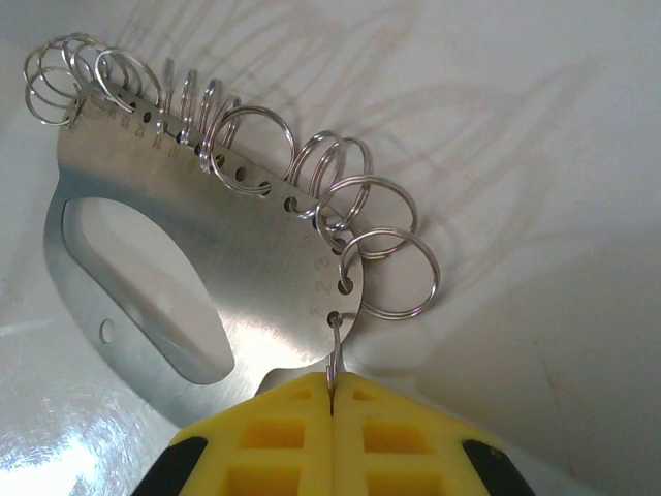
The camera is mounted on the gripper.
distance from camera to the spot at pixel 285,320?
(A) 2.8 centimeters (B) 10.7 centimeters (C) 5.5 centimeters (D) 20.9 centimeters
B
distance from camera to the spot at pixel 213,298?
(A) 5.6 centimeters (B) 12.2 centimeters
B
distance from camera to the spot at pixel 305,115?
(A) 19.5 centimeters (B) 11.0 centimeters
B
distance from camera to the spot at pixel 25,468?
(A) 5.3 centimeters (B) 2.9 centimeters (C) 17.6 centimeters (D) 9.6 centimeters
C
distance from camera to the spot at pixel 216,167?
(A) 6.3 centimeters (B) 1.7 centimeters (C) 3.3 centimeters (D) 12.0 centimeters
D
